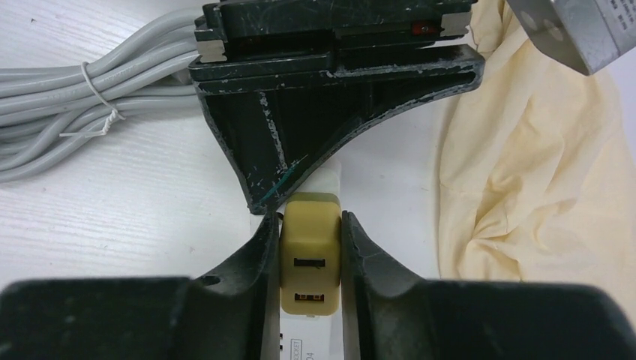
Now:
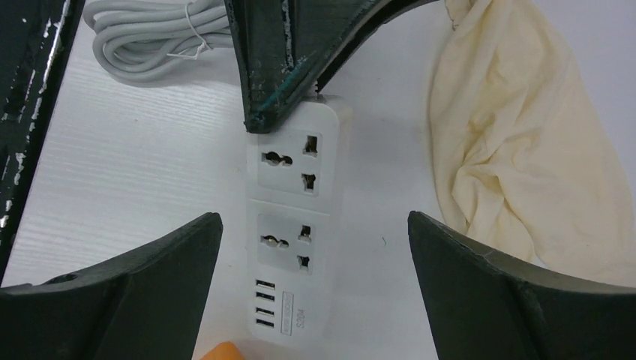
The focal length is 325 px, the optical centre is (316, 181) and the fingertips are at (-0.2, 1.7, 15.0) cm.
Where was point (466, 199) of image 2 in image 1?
[474, 279]
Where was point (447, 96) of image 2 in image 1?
[463, 151]
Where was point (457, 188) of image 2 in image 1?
[465, 264]
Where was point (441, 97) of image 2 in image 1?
[455, 151]
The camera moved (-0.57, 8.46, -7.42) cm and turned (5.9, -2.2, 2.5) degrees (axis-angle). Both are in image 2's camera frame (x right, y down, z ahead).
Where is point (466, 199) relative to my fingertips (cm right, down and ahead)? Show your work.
In image 1: (474, 279)
Lens distortion: small
Without the rotation = (474, 279) rotated by (-5.9, 2.2, -2.5) degrees = (501, 311)
Shift in y = 311 - 199 = 112 px
Pixels from centre = 311 - 181 = 130 px
Depth = (focal length * move down - pixels from centre * move ahead) / shift = (325 * 8.46 - 130 * (-7.42)) / 112 = (2749.5 - (-964.6)) / 112 = 3714.1 / 112 = 33.2 cm
Right of the camera = (x - centre x) * depth / focal length = (466 - 316) * 33.2 / 325 = 15.3 cm
Down from the camera = (y - centre y) * depth / focal length = (199 - 181) * 33.2 / 325 = 1.8 cm
Offset = (right, down, depth) - fingertips = (15.3, 1.8, 33.2) - (-0.2, 1.7, 15.0) = (15.5, 0.1, 18.2) cm
Between the fingers? no
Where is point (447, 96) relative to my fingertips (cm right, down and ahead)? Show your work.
In image 1: (463, 151)
Lens distortion: small
Without the rotation = (463, 151) rotated by (-5.9, 2.2, -2.5) degrees = (477, 178)
Shift in y = 178 - 96 = 82 px
Pixels from centre = 178 - 181 = -3 px
Depth = (focal length * move down - pixels from centre * move ahead) / shift = (325 * 8.46 - (-3) * (-7.42)) / 82 = (2749.5 - 22.26) / 82 = 2727.24 / 82 = 33.3 cm
Right of the camera = (x - centre x) * depth / focal length = (447 - 316) * 33.3 / 325 = 13.4 cm
Down from the camera = (y - centre y) * depth / focal length = (96 - 181) * 33.3 / 325 = -8.7 cm
Offset = (right, down, depth) - fingertips = (13.4, -8.7, 33.3) - (-0.2, 1.7, 15.0) = (13.6, -10.4, 18.3) cm
Between the fingers? no
